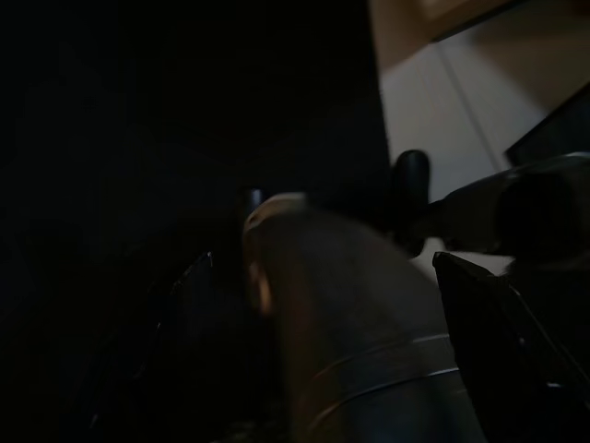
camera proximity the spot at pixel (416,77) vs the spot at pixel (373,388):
spot at pixel (373,388)
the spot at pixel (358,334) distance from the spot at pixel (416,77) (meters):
0.585
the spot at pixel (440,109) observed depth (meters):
0.623
